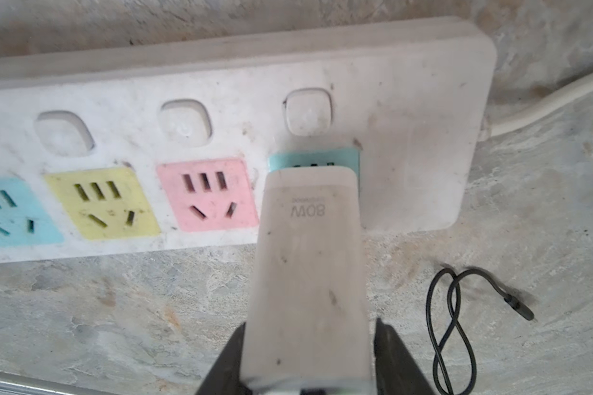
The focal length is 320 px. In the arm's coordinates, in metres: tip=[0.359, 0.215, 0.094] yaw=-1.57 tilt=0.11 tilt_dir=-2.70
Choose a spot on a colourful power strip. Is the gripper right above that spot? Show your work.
Colourful power strip: pixel (419, 150)
Going straight down, the gripper lands at: (311, 172)
Offset right in the picture ≈ 0.039 m
Offset up in the picture ≈ 0.032 m
Picture right, in the arm's axes = (cos(yaw), sin(yaw)) = (cos(-1.57), sin(-1.57)) = (0.001, -1.000)
Picture up, in the arm's axes = (-sin(yaw), cos(yaw)) = (1.000, 0.001)
Move = offset right * picture right + offset up * picture up = 0.039 * (0.001, -1.000) + 0.032 * (1.000, 0.001) = (0.032, -0.039) m
Goal = tip + move = (0.359, 0.215) + (0.032, -0.039) = (0.391, 0.176) m
Length of the move = sqrt(0.032^2 + (-0.039)^2) = 0.050 m
Lined up (within 0.02 m)? 0.050 >= 0.02, so no
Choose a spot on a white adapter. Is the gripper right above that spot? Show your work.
White adapter: pixel (309, 259)
Going straight down, the gripper lands at: (311, 172)
Offset right in the picture ≈ -0.002 m
Offset up in the picture ≈ 0.027 m (measured in the arm's xy plane; from this camera angle, the point appears below the landing spot)
Picture right, in the arm's axes = (cos(yaw), sin(yaw)) = (cos(-1.57), sin(-1.57)) = (0.001, -1.000)
Picture up, in the arm's axes = (-sin(yaw), cos(yaw)) = (1.000, 0.001)
Move = offset right * picture right + offset up * picture up = -0.002 * (0.001, -1.000) + 0.027 * (1.000, 0.001) = (0.027, 0.002) m
Goal = tip + move = (0.359, 0.215) + (0.027, 0.002) = (0.386, 0.217) m
Length of the move = sqrt(0.027^2 + 0.002^2) = 0.027 m
Lined up (within 0.02 m)? 0.027 >= 0.02, so no
